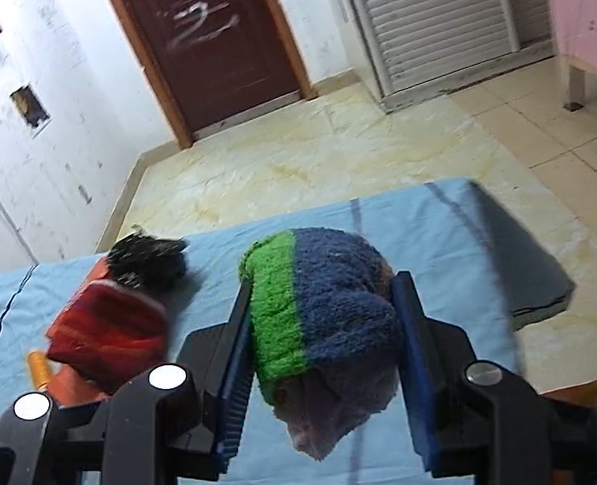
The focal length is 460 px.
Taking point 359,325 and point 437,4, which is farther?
point 437,4

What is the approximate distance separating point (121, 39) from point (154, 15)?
241 mm

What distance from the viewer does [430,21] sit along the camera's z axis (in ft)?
6.220

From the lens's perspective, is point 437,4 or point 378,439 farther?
point 437,4

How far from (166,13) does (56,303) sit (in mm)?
2450

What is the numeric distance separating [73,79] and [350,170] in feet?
5.219

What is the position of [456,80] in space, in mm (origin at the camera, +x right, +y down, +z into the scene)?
(786, -788, 2064)

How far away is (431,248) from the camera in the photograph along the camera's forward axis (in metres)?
0.272

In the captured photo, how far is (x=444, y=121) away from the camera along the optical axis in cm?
191.4

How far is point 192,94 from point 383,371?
277.9cm

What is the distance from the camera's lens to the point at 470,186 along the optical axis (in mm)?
309

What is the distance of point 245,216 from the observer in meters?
1.910

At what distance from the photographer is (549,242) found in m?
1.181

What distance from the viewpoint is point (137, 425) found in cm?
6.8

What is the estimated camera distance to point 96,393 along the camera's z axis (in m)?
0.248

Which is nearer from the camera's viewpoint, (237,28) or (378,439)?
(378,439)

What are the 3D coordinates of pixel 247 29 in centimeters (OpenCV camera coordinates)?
(-31.1, -122.4, 243.5)
